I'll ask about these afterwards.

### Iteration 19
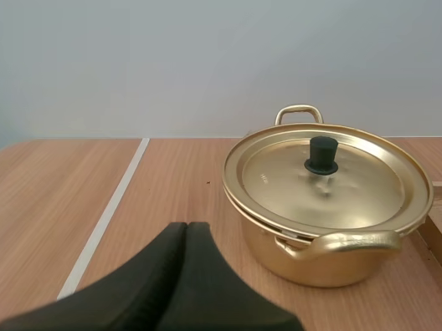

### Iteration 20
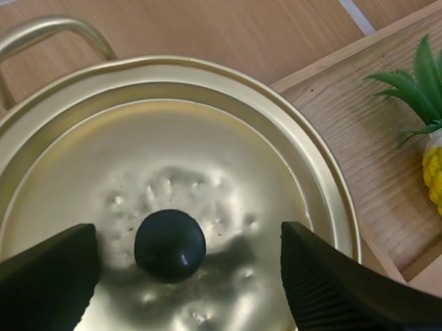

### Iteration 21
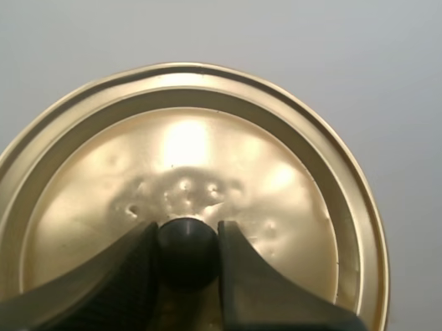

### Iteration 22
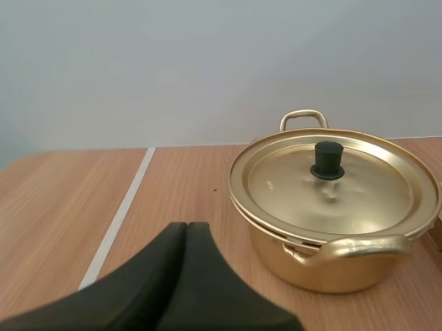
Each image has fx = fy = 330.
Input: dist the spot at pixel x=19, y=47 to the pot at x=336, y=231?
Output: 453 mm
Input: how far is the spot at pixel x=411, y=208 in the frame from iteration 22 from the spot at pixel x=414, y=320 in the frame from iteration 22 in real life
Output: 82 mm
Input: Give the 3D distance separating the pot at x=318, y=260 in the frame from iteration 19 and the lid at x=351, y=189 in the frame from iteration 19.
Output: 62 mm
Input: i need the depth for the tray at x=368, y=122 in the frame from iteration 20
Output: 242 mm
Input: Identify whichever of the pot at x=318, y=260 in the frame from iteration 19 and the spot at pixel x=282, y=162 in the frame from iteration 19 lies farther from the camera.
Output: The spot at pixel x=282, y=162 in the frame from iteration 19
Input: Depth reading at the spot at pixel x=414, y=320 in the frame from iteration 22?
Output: 237 mm
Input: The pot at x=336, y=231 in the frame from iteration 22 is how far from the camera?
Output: 224 mm
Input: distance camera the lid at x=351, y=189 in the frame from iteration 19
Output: 250 mm
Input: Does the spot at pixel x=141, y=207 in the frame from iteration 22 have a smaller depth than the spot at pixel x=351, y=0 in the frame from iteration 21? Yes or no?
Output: No
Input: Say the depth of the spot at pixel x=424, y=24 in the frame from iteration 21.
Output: 323 mm
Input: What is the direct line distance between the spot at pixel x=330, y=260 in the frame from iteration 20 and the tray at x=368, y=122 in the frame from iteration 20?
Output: 189 mm
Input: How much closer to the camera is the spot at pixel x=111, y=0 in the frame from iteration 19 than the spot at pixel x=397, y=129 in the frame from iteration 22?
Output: 75 mm
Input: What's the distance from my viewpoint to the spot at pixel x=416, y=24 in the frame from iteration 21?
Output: 323 mm
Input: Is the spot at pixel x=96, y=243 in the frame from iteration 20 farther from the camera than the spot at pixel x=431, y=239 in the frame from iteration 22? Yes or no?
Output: No
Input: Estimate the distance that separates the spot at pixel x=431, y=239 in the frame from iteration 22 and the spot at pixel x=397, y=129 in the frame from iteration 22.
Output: 213 mm
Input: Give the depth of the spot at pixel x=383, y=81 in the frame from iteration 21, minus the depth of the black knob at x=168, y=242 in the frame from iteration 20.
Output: 213 mm
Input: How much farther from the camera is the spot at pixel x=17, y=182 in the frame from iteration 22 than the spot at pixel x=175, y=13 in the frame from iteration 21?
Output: 145 mm
